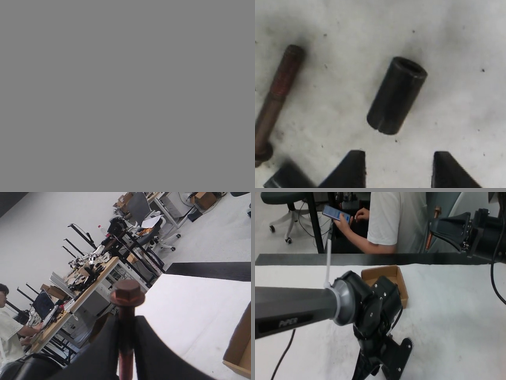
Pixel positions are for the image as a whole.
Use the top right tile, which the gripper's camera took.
The black sleeve at (397,95) width? Answer: 0.7 inches
Can you measure the black sleeve at (397,95) to the loose rusty bolt at (269,105)? Answer: 2.9 inches
How big is the black sleeve at (397,95) along its longest side? Answer: 1.5 inches
